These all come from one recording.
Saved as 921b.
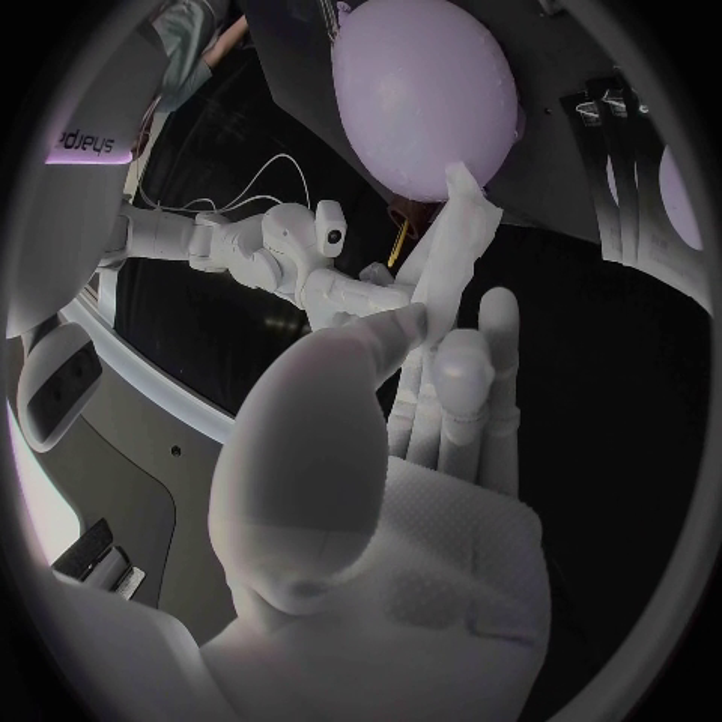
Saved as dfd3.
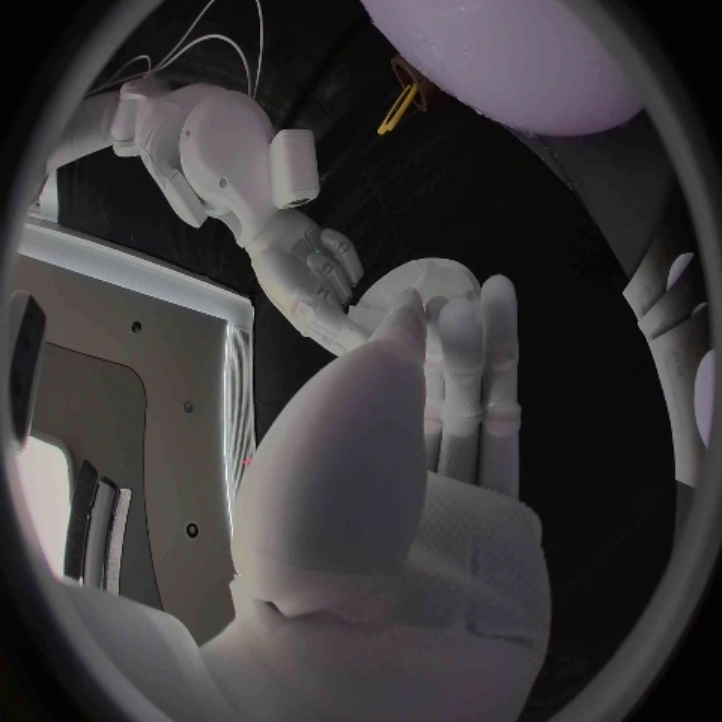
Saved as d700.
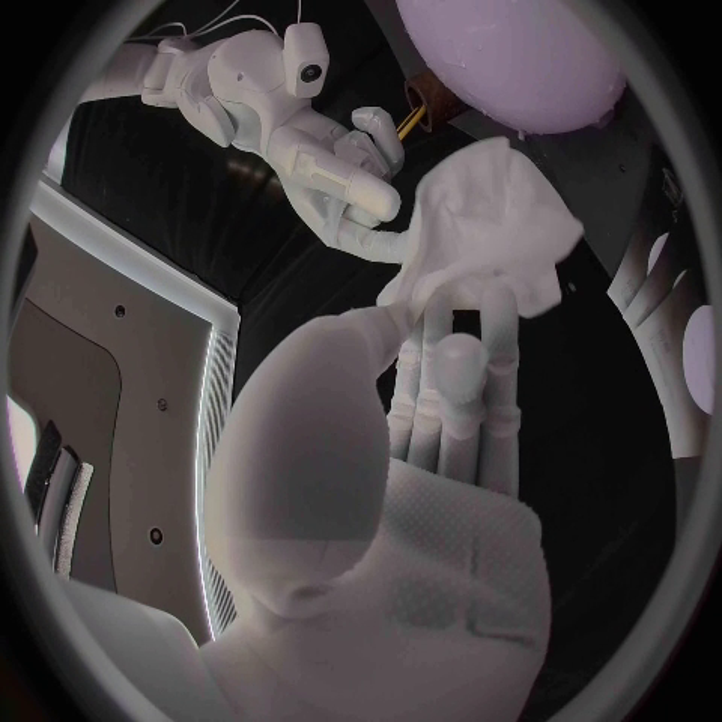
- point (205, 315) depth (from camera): 116.0 cm
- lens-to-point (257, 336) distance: 114.4 cm
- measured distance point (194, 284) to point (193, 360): 44.9 cm
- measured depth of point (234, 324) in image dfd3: 130.4 cm
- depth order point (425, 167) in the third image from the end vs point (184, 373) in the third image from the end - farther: Point (184, 373) in the third image from the end
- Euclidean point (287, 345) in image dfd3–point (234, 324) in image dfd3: 62.2 cm
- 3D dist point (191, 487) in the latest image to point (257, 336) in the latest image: 86.2 cm
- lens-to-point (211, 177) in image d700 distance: 71.8 cm
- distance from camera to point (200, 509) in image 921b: 87.7 cm
